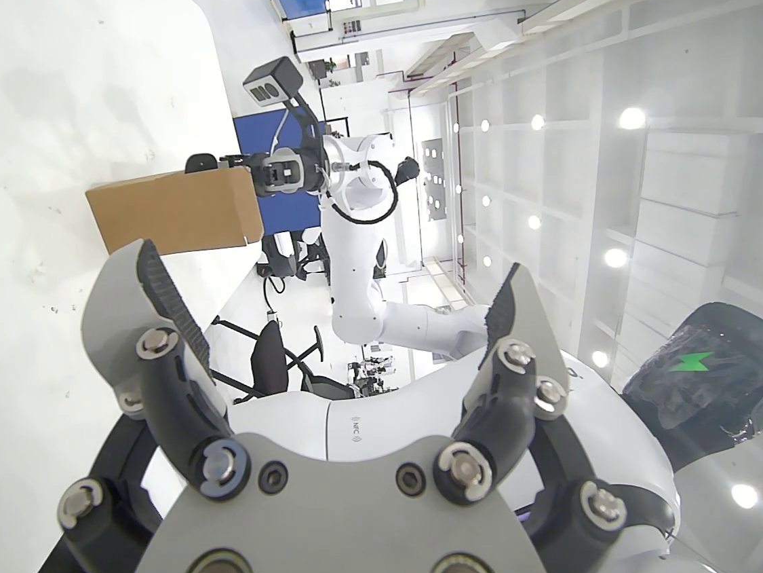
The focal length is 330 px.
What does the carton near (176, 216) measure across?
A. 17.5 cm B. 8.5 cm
B.
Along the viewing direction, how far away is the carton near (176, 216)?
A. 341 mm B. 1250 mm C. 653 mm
A.
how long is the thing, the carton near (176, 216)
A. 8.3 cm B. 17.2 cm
B.
